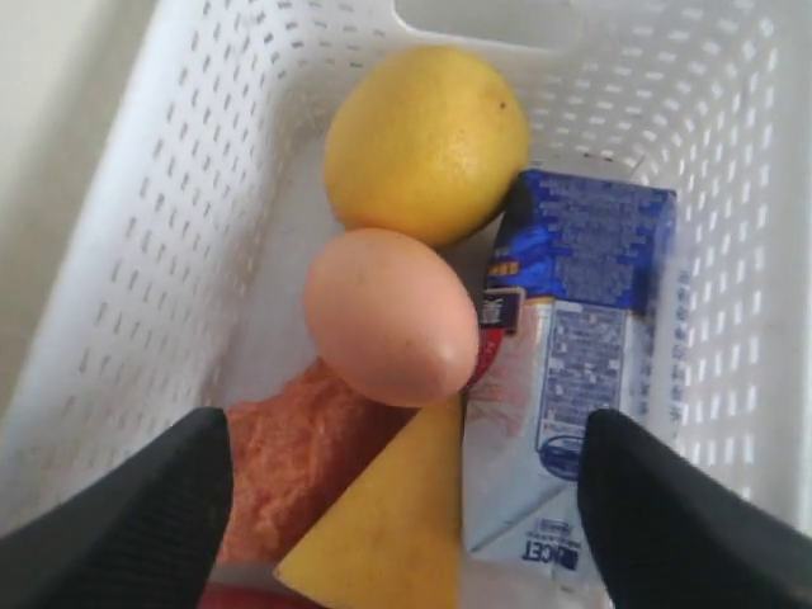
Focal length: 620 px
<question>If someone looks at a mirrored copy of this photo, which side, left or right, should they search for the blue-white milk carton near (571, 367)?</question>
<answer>left</answer>
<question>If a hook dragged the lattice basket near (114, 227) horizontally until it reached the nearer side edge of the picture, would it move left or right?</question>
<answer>left</answer>
